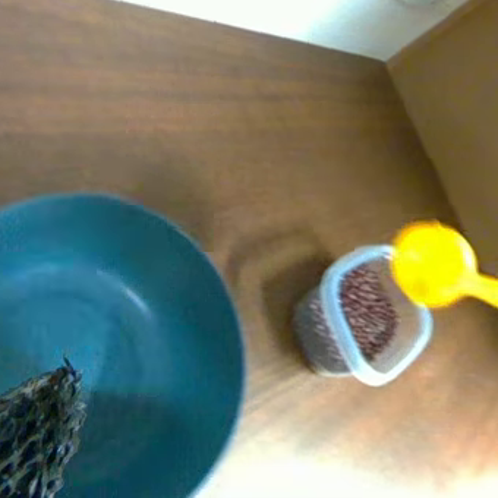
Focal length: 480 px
<question>Relative to my gripper, is the container at pixel (415, 347) on the left or the right?</question>
<answer>right</answer>
<question>How far forward is the container at pixel (415, 347), measured from the fingertips along where the gripper points?</question>
<answer>about 0.323 metres</answer>
